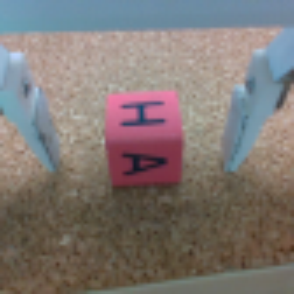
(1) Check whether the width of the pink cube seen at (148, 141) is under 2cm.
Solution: No.
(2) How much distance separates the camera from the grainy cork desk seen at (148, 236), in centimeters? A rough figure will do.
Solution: 17cm.
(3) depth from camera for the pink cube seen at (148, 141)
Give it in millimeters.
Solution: 165mm.
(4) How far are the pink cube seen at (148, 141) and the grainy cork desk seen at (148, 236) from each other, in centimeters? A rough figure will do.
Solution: 4cm.
